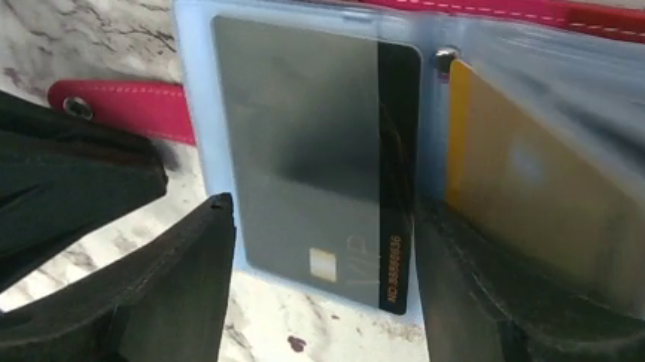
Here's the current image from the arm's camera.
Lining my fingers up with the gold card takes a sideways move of 4 centimetres to the right.
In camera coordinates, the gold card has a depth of 12 centimetres.
